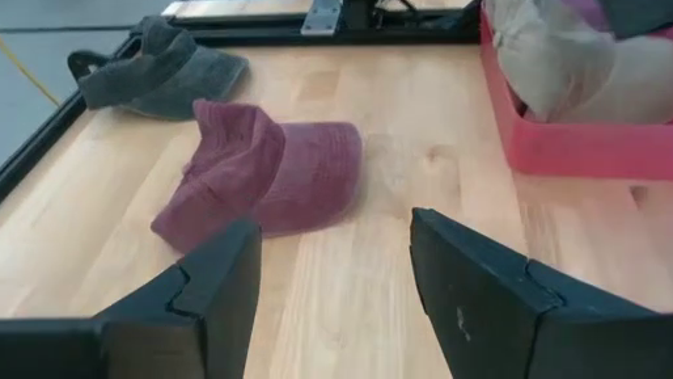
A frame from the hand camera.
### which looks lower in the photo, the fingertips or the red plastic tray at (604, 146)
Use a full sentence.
The fingertips are lower in the photo.

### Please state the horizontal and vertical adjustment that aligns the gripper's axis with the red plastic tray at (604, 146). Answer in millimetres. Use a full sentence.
In gripper coordinates, pointing the fingers straight at the red plastic tray at (604, 146) calls for a shift of 255 millimetres to the right and 66 millimetres down.

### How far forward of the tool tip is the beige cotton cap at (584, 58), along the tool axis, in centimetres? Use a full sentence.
The approach-axis offset between the TCP and the beige cotton cap at (584, 58) is 29.2 centimetres.

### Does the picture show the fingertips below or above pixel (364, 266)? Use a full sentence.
The fingertips appear above pixel (364, 266) in the picture.

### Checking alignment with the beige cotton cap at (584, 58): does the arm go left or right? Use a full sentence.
With the gripper as reference, the beige cotton cap at (584, 58) sits to the right.

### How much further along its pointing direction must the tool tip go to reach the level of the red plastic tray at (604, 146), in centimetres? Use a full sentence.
Ignoring sideways offset, the red plastic tray at (604, 146) is ahead of the fingertips along the gripper's pointing direction by 24.3 centimetres.

